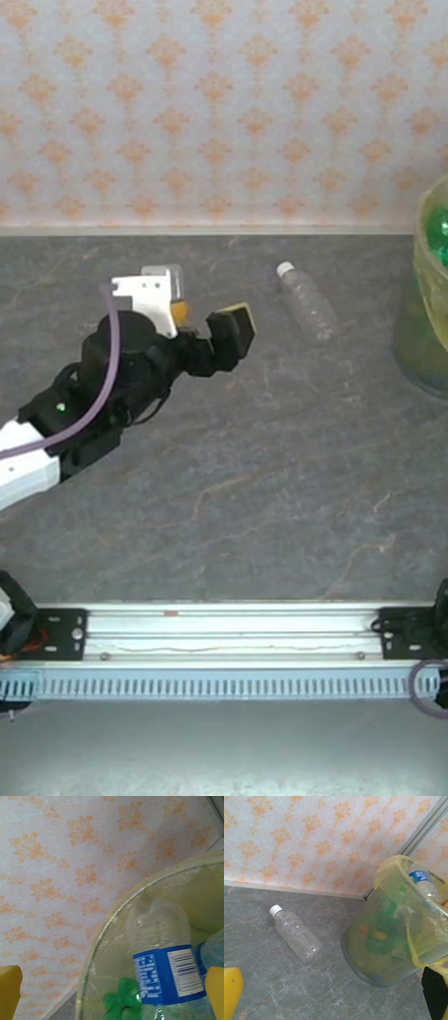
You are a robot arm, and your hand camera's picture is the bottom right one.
Q: Is the white cap at pixel (276, 908) located on the left relative to the gripper in this image?
A: yes
